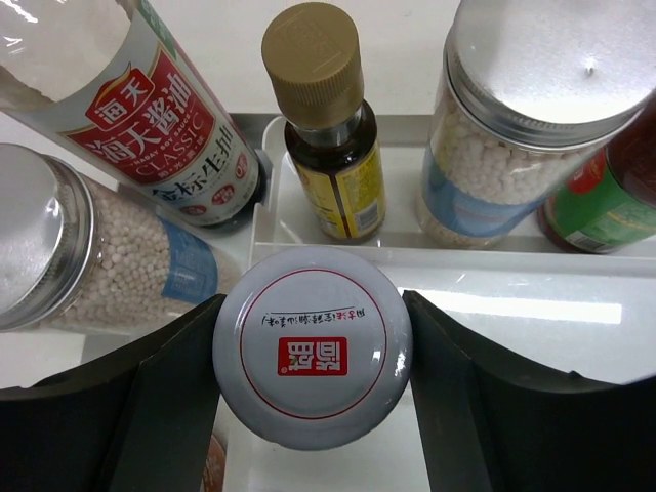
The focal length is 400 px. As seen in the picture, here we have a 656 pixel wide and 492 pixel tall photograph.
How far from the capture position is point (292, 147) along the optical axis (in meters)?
0.157

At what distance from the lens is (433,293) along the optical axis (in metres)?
0.241

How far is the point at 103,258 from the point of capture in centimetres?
13.4

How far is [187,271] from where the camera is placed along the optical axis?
0.612ft

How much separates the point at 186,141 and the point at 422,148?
6.02 inches

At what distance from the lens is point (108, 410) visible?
0.066 m

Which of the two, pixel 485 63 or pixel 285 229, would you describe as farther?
pixel 285 229

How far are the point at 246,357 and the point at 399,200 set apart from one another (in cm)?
17.3

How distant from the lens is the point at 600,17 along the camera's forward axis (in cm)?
10.5

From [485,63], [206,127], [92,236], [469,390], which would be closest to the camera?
[469,390]

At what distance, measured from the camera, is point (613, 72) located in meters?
0.102

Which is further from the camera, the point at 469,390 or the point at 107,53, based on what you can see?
the point at 107,53

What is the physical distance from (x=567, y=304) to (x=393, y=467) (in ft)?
0.444

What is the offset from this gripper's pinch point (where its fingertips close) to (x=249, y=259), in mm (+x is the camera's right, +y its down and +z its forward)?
(-43, -13, 94)

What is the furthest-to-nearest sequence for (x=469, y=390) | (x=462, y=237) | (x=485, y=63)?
(x=462, y=237) > (x=485, y=63) > (x=469, y=390)

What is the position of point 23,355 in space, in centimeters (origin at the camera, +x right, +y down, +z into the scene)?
(-21.0, 7.2, 27.3)

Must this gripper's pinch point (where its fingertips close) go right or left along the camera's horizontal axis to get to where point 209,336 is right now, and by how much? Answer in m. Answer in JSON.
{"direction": "left", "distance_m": 0.031}

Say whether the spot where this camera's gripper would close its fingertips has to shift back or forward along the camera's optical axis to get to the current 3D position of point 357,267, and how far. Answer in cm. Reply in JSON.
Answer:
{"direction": "back", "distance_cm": 2.9}

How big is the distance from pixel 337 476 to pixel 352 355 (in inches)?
6.07

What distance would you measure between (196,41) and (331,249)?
0.272 meters

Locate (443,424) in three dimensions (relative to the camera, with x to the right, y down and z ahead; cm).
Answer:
(2.7, 4.2, 9.7)

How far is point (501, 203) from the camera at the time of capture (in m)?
0.159

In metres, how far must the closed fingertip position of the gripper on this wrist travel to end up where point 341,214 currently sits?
0.064

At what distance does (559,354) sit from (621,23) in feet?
0.579

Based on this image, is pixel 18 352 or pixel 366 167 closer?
pixel 366 167

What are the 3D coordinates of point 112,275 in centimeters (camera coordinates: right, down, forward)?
(-7.5, 0.9, 13.9)

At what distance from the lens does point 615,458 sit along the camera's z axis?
4.3cm
